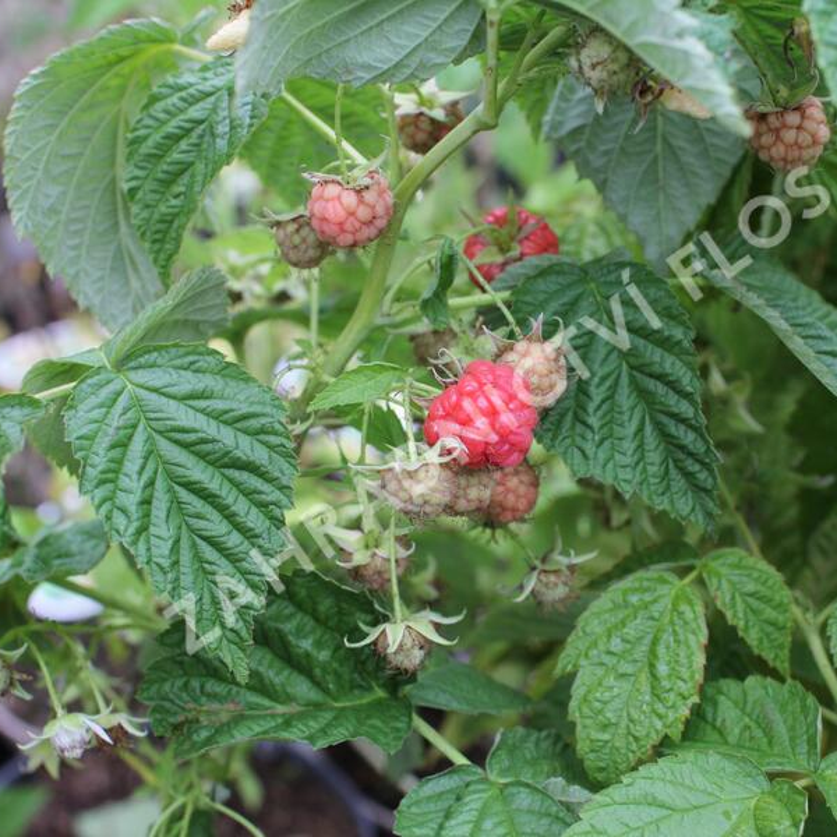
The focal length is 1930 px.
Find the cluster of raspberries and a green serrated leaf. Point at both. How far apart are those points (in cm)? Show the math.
Cluster of raspberries: pixel (483, 438), depth ≈ 35.4 cm
Green serrated leaf: pixel (189, 483), depth ≈ 36.1 cm
Offset in the image plane ≈ 5.6 cm
Depth offset = 36.1 - 35.4 = 0.7 cm
Total distance = sqrt(offset in the image plane^2 + depth offset^2) = sqrt(5.6^2 + 0.7^2) = 5.6 cm
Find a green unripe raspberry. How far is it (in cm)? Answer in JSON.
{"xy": [604, 64], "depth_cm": 34.4}
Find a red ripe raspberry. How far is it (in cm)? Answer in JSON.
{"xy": [484, 416], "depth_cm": 35.4}
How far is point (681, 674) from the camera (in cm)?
38.5
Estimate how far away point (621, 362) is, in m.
0.394
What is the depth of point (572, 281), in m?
0.399
